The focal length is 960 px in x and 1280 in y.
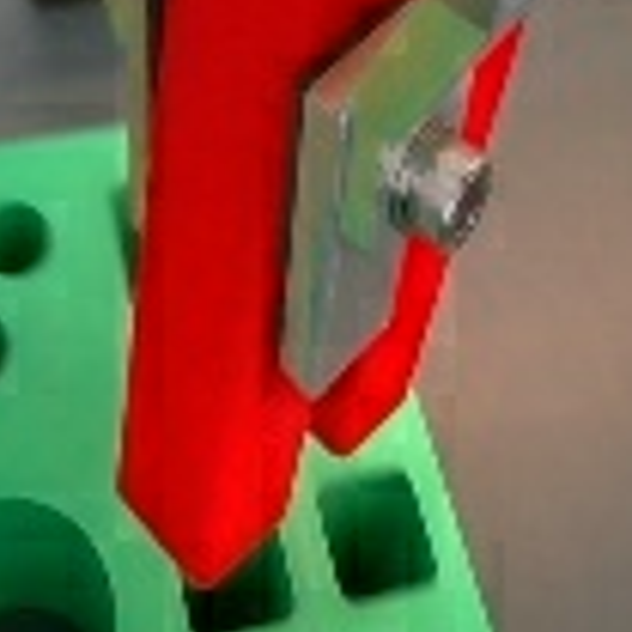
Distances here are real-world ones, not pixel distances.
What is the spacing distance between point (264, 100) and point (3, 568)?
0.174m

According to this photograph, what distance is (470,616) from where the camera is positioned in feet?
0.802

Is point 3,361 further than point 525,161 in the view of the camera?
No

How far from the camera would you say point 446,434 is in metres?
0.332

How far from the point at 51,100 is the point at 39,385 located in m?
0.145

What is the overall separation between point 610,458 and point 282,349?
230mm

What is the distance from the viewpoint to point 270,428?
0.493 ft

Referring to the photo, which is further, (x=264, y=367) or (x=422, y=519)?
(x=422, y=519)

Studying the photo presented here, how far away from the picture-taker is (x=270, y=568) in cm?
25.3

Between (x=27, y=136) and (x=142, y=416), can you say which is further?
(x=27, y=136)

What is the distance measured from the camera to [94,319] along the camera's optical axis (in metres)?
0.265

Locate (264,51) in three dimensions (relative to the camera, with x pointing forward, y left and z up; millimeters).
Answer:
(111, 6, 22)

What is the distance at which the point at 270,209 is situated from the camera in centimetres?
12.2

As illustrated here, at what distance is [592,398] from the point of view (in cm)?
35.0

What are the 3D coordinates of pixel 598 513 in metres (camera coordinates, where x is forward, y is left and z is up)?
(0.328, -0.093, -0.050)

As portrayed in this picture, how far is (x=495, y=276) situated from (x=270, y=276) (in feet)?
0.821

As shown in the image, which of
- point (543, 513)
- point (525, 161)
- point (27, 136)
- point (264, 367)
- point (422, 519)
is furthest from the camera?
point (525, 161)

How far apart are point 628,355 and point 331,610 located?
17.2 cm

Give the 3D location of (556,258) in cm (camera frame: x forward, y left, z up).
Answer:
(37.9, -9.0, 1.5)

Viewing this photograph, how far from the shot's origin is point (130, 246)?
298 millimetres

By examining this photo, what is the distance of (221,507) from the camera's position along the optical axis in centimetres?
15.3

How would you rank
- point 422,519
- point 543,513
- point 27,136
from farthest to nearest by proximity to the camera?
point 27,136, point 543,513, point 422,519

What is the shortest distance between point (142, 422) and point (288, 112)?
0.175ft
